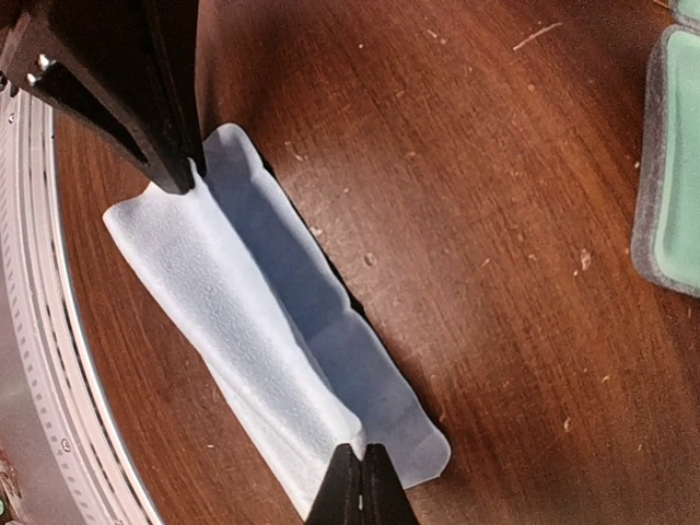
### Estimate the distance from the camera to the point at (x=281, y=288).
Estimated at 11.3 cm.

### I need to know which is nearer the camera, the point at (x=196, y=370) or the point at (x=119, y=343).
The point at (x=196, y=370) is closer.

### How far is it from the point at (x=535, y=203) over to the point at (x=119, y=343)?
roughly 18.0 cm

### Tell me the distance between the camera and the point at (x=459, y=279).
I'd say 9.5 cm.

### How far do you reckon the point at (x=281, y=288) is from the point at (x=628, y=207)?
Roughly 10.2 cm in a straight line.

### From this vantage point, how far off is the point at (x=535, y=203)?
Roughly 8.7 cm.

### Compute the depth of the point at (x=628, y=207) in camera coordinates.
I'd say 7.7 cm.

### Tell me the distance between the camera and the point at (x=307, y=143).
11.0 cm.

